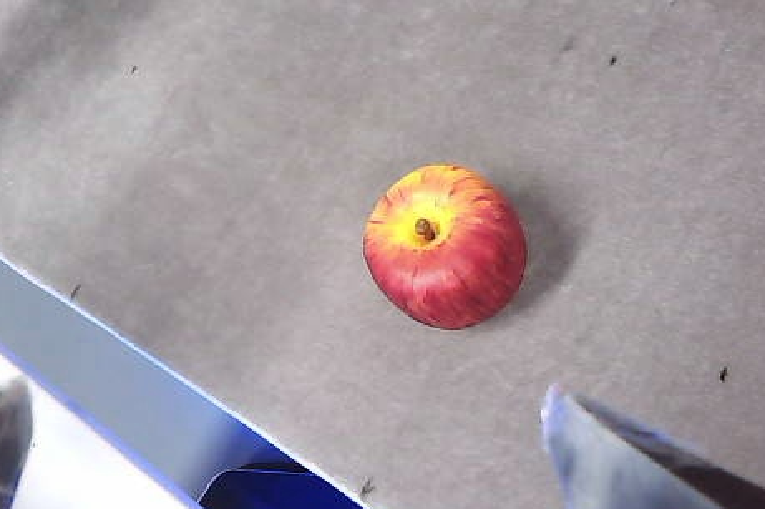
remaining TCP advance to the apple? No need to be exact. 181 millimeters.
Find the left/right offset of the apple relative to the tips of the gripper. No need to be exact. Right: 64 millimeters.
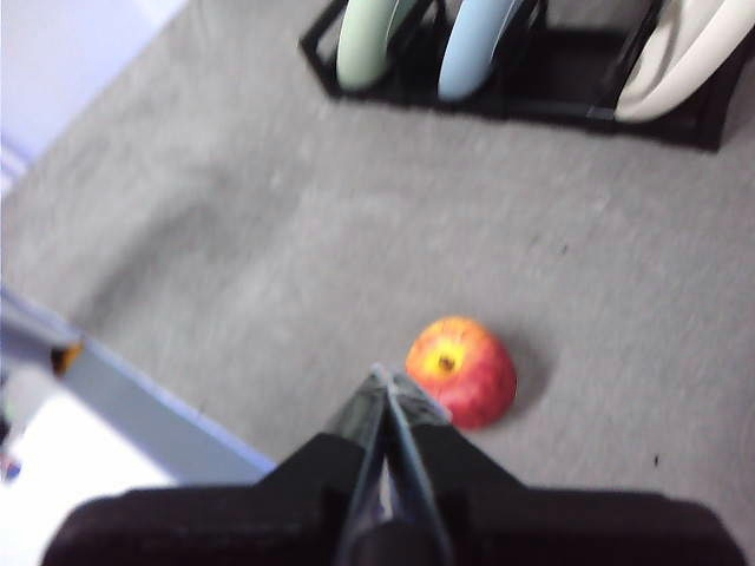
remaining TCP advance to the apple seen at <460, 362>? No need to be exact. 175 millimeters.
Find the left/right offset of the apple seen at <460, 362> relative to the tips of the gripper. No need to be exact. Right: 46 millimeters.
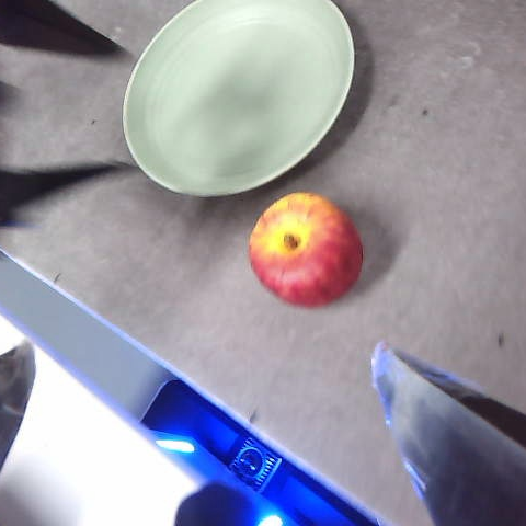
remaining TCP advance to the green plate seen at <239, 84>? No need to be exact. 342 millimeters.
Find the left/right offset of the apple relative to the tips of the gripper. No need to be exact. Right: 59 millimeters.
